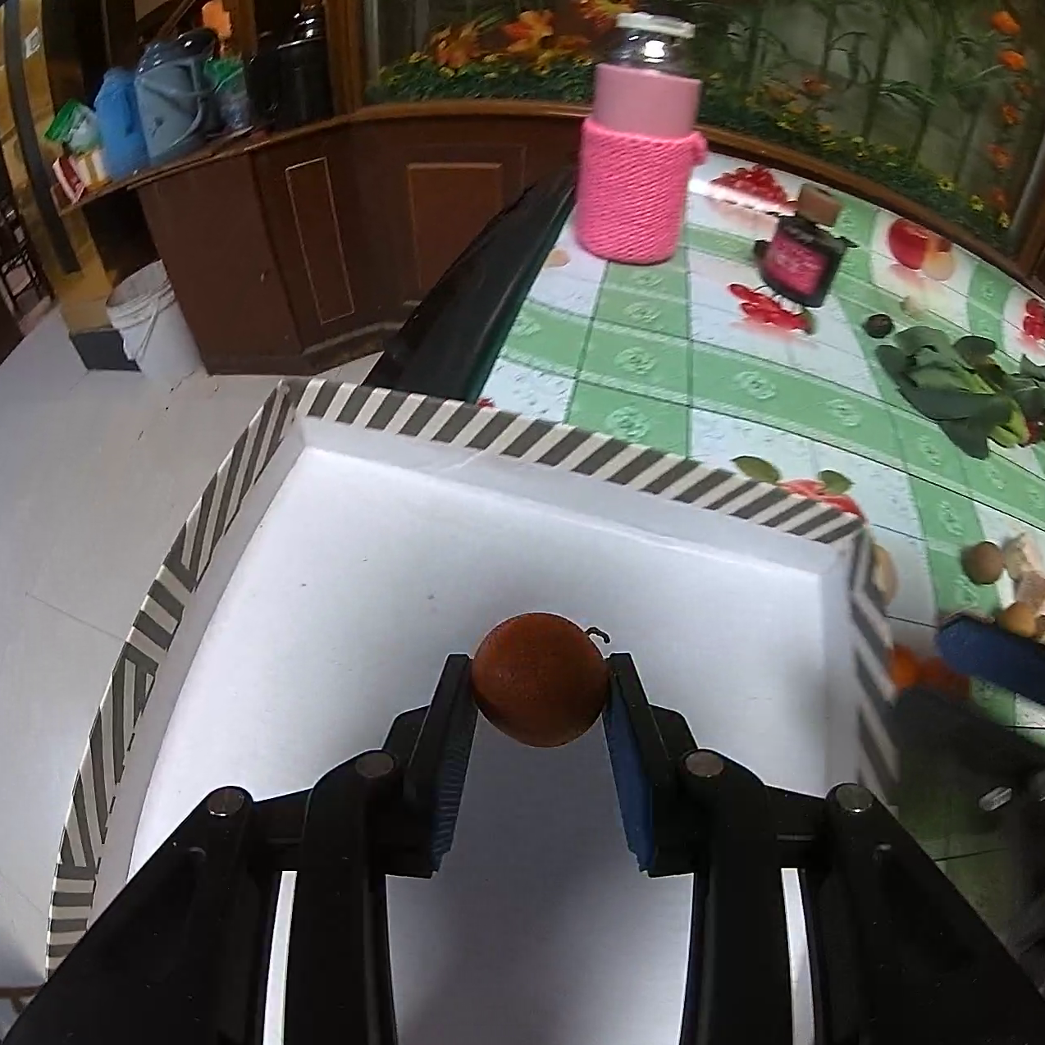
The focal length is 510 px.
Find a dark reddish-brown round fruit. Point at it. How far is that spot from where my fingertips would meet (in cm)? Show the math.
Where the fingertips would meet: pixel (537, 670), depth ≈ 13.1 cm
Dark reddish-brown round fruit: pixel (536, 672), depth ≈ 10.3 cm
Forward = object depth - fingertip depth = 10.3 - 13.1 = -2.8 cm
Right of the fingertips ≈ 0.0 cm
Down from the fingertips ≈ -0.7 cm
Total distance = √(forward² + right² + down²) = √((-2.8)² + 0.0² + (-0.7)²) = 2.9 cm
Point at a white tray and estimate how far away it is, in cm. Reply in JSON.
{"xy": [326, 572], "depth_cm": 16.1}
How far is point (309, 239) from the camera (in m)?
1.021
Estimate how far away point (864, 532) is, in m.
0.157
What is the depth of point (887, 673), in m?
0.128
